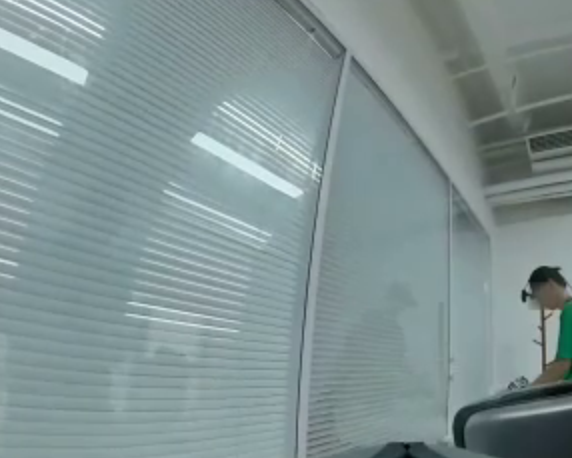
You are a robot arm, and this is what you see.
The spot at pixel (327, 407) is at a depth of 0.799 m.
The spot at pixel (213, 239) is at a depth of 0.728 m.
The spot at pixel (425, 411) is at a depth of 1.118 m.
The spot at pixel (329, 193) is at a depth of 1.010 m.
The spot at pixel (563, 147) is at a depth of 1.918 m.
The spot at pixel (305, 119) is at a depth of 1.014 m.
